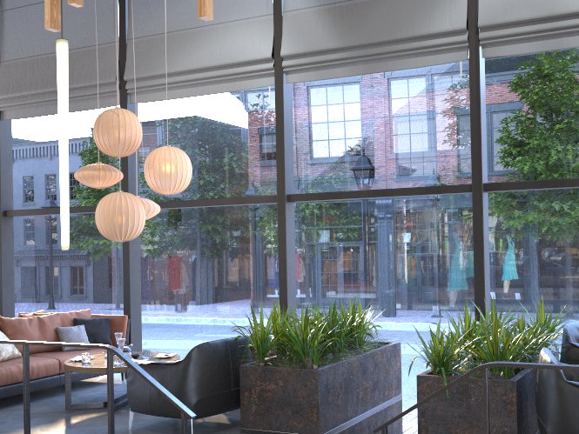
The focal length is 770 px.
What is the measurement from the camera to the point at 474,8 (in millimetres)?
7175

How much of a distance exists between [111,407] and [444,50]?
14.8 feet

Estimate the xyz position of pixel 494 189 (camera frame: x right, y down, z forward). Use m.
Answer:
(1.89, -0.26, 7.08)

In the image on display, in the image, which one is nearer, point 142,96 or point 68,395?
point 68,395

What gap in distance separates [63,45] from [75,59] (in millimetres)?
5974

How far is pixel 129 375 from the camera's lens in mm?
6300

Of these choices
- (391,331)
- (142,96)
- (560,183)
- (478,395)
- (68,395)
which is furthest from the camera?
(391,331)

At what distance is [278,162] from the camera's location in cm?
811

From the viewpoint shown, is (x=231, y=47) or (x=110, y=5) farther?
(x=110, y=5)

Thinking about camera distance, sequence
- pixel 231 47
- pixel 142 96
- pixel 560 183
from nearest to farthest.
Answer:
pixel 560 183
pixel 231 47
pixel 142 96

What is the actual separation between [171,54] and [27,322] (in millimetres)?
3338

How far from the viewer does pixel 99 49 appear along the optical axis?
9307 mm

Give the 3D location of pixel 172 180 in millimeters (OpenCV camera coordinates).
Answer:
(-1114, -348, 7440)

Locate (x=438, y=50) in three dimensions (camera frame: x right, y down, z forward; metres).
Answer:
(1.41, -1.58, 7.33)

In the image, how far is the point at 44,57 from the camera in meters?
9.72

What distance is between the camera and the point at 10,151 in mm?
10187

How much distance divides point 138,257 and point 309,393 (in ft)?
12.9

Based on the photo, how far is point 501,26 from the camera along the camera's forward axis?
7.06 m

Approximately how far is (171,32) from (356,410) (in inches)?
189

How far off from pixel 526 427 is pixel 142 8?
20.8ft

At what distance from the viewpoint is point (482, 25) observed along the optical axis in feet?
23.2

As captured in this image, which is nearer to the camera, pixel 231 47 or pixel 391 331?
pixel 231 47

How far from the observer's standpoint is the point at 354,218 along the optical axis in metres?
24.3
